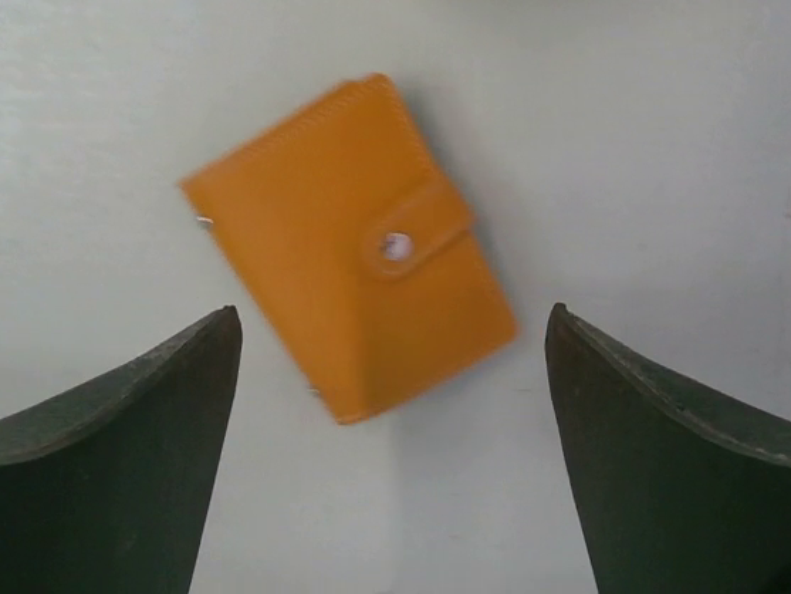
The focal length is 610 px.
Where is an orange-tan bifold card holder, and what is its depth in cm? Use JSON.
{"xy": [331, 203], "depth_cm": 19.8}
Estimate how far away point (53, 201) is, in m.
0.213
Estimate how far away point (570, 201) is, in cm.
22.9
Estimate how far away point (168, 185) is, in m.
0.215
